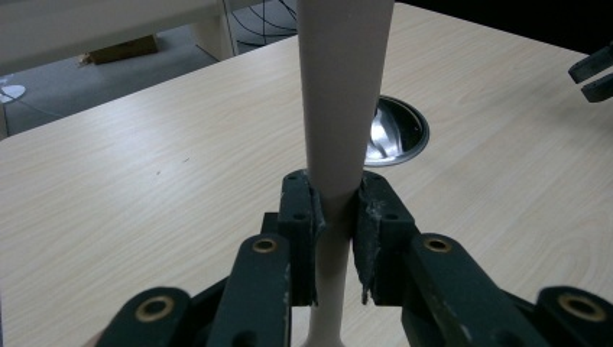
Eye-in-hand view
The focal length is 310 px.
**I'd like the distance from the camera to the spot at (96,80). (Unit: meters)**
roughly 1.788 m

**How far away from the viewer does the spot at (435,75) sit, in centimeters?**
roughly 48.5 cm

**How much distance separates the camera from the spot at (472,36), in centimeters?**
roughly 58.2 cm

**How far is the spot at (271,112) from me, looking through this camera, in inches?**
roughly 16.9 in

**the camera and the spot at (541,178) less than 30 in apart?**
yes

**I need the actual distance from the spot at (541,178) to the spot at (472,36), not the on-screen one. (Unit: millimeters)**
roughly 368 mm

